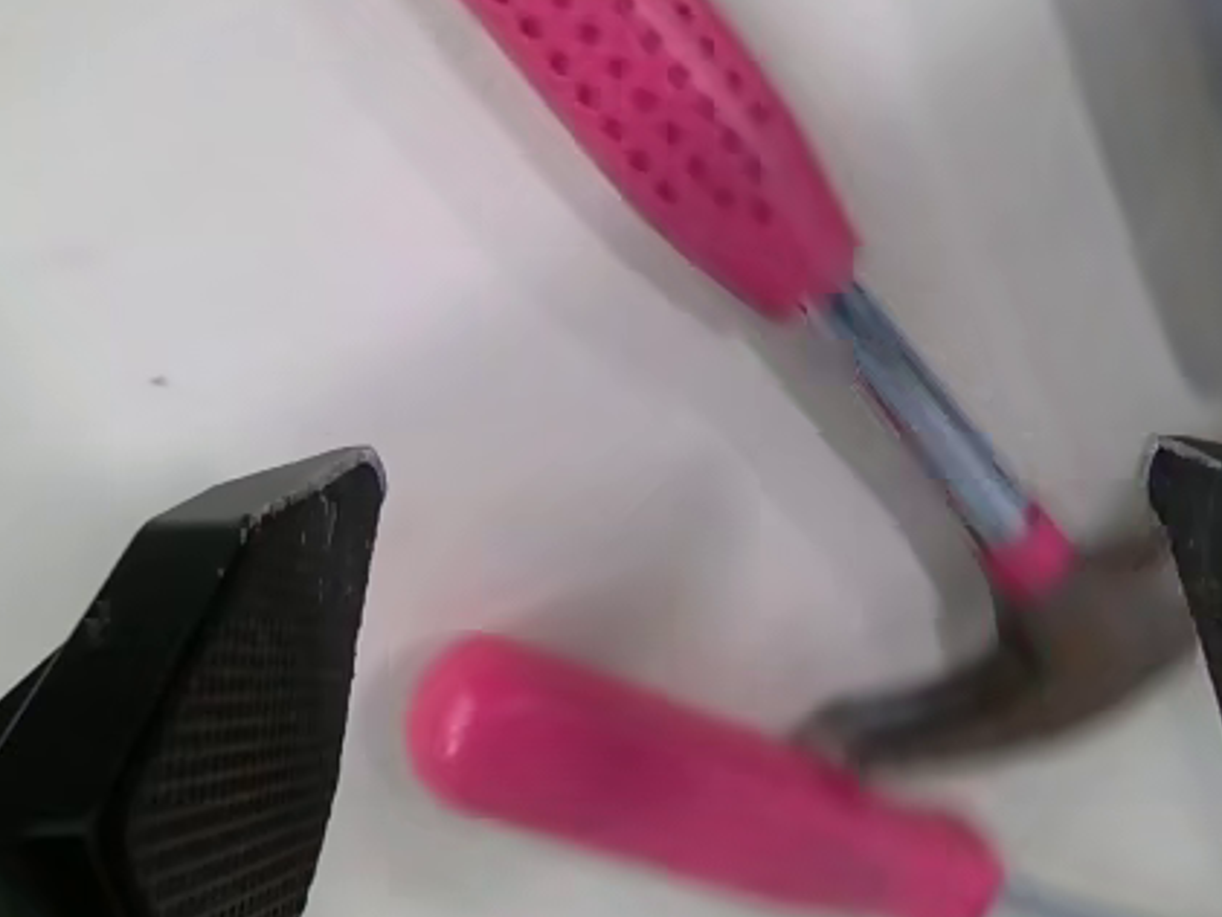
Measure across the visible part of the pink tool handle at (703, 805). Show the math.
Real span ~ 1.9 cm
Edge pixels: (680, 874), (731, 723)
Apparent span = sqrt((731 - 680)**2 + (874 - 723)**2) = 159 px
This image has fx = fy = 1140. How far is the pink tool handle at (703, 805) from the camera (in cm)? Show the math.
Depth = focal length * real span / apparent span = 1140 * 1.9 / 159 = 13.6 cm
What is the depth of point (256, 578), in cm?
7.3
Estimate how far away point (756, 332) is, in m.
0.140
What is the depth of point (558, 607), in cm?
14.3
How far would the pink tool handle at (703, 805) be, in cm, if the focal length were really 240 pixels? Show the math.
Depth = focal length * real span / apparent span = 240 * 1.9 / 159 = 2.9 cm
